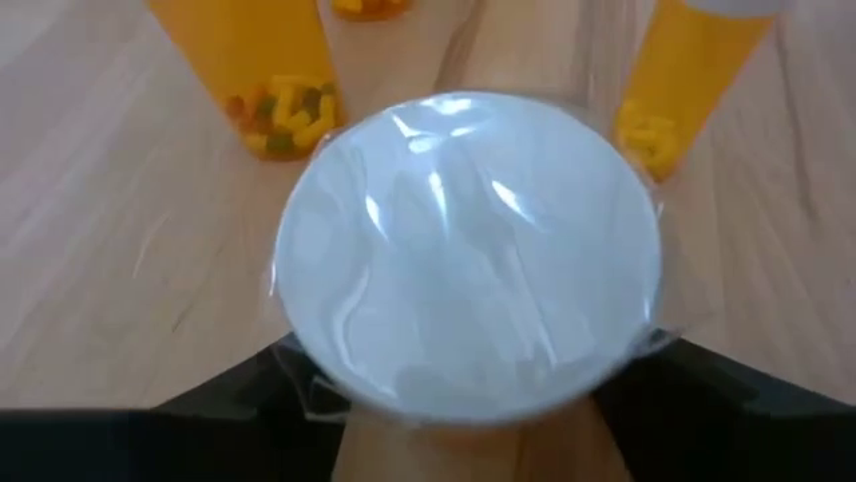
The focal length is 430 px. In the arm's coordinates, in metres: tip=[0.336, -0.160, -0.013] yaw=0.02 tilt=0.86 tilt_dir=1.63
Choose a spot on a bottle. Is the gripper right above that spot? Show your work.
Bottle: pixel (468, 255)
Where the gripper would land: (471, 321)
Gap right in the image: about -0.002 m
Gap up in the image: about -0.002 m
Image right, in the arm's axes = (cos(yaw), sin(yaw)) = (cos(0.02), sin(0.02)) = (1.000, 0.020)
Image up, in the arm's axes = (-sin(yaw), cos(yaw)) = (-0.020, 1.000)
Move = gap right * image right + gap up * image up = -0.002 * (1.000, 0.020) + (-0.002) * (-0.020, 1.000) = (-0.002, -0.002) m
Goal = tip + move = (0.336, -0.160) + (-0.002, -0.002) = (0.334, -0.162) m
Distance to move = sqrt((-0.002)^2 + (-0.002)^2) = 0.003 m
Lined up (within 0.02 m)? 0.003 < 0.02, so yes
